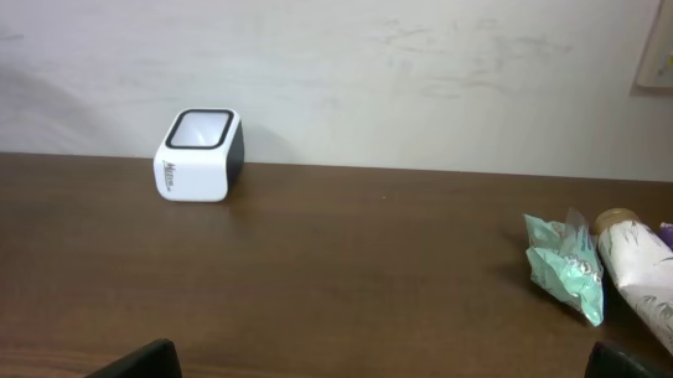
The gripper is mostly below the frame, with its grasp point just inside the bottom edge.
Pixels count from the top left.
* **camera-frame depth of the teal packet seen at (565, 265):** 0.348 m
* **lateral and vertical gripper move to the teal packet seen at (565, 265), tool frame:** 0.162 m to the right, then 0.113 m down
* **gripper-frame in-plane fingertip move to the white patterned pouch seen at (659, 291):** 0.236 m to the right, then 0.126 m down
